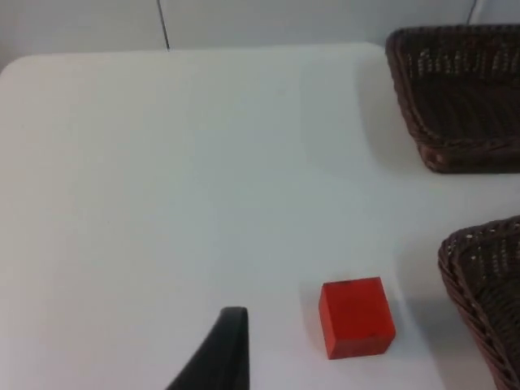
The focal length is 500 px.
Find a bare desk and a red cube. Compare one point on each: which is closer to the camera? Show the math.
Bare desk: at (179, 179), depth ≈ 53.6 cm
Red cube: at (355, 317), depth ≈ 39.1 cm
Compare the depths: 39.1 < 53.6
Closer: red cube
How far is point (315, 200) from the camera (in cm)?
51.9
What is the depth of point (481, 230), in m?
0.421
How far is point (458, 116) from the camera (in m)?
0.567
